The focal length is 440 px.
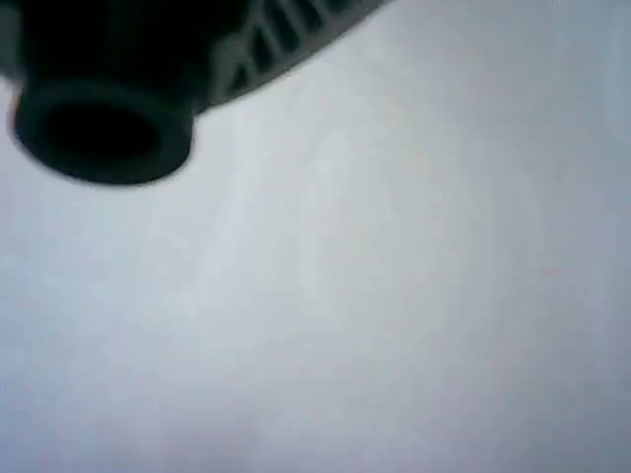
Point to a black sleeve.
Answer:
(98, 128)

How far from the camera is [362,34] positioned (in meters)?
0.18

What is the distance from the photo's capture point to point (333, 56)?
0.19m
